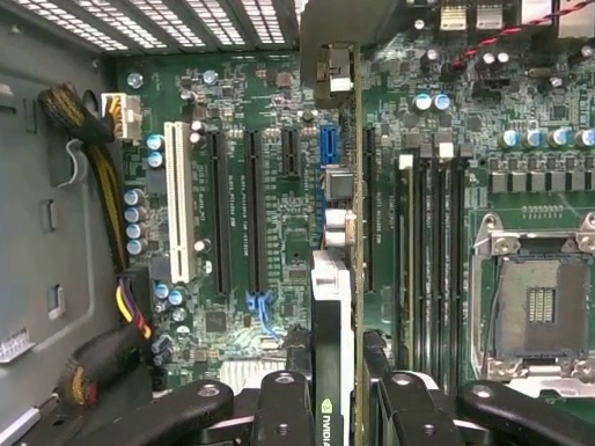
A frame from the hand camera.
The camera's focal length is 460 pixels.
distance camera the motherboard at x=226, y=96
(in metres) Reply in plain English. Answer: The motherboard at x=226, y=96 is at a depth of 0.250 metres.
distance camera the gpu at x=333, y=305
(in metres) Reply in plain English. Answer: The gpu at x=333, y=305 is at a depth of 0.130 metres.
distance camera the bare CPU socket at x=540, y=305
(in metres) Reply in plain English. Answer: The bare CPU socket at x=540, y=305 is at a depth of 0.252 metres.
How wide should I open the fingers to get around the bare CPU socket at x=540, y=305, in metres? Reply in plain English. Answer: Edge to edge, the bare CPU socket at x=540, y=305 spans 0.050 metres.
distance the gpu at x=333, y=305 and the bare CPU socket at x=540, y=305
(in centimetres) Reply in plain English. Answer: The distance separating the gpu at x=333, y=305 and the bare CPU socket at x=540, y=305 is roughly 17.5 centimetres.
